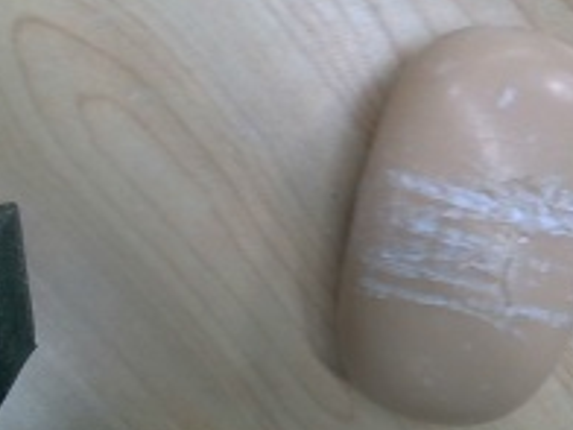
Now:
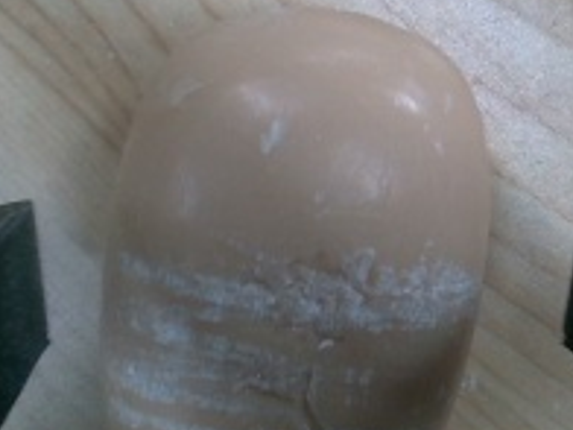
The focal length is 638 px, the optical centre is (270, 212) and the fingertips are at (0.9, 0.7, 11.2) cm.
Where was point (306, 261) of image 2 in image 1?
[518, 181]
